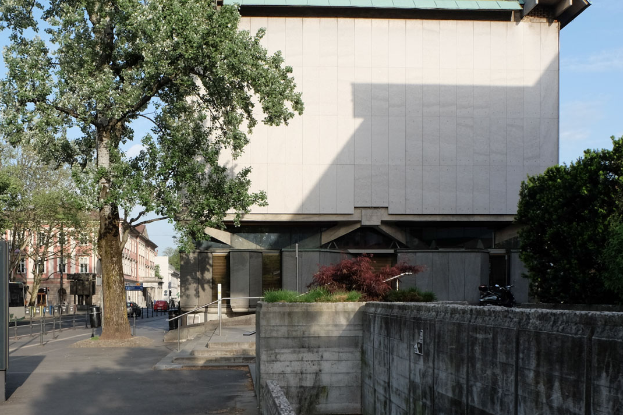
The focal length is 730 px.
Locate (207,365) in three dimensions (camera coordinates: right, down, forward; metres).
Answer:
(-2.42, 3.69, 16.86)

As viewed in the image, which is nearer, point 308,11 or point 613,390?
point 613,390

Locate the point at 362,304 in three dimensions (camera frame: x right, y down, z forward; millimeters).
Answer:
(845, 1629, 12340)

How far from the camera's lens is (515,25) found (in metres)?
38.4

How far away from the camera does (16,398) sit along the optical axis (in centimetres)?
1214

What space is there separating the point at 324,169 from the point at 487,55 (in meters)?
10.2

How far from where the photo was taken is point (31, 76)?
21752 mm

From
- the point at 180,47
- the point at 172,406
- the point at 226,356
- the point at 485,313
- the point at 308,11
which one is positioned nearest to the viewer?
the point at 485,313

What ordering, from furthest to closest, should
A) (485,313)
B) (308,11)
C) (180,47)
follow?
1. (308,11)
2. (180,47)
3. (485,313)

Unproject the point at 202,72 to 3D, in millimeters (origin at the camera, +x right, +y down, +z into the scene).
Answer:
(-3477, -4321, 23220)

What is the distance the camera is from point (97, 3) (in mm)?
22348

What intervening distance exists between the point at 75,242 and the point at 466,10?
43.1 meters

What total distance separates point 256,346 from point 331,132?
25.6 m

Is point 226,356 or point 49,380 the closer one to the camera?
point 49,380

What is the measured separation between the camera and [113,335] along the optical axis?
2361 centimetres

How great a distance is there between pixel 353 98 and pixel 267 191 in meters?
6.39

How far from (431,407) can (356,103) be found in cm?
2916

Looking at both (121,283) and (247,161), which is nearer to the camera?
(121,283)

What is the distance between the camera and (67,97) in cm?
2198

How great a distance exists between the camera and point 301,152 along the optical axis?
36.9 meters

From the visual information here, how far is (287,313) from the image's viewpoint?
1208 centimetres

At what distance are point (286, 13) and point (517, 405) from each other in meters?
32.1

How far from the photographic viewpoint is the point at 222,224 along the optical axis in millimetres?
27211
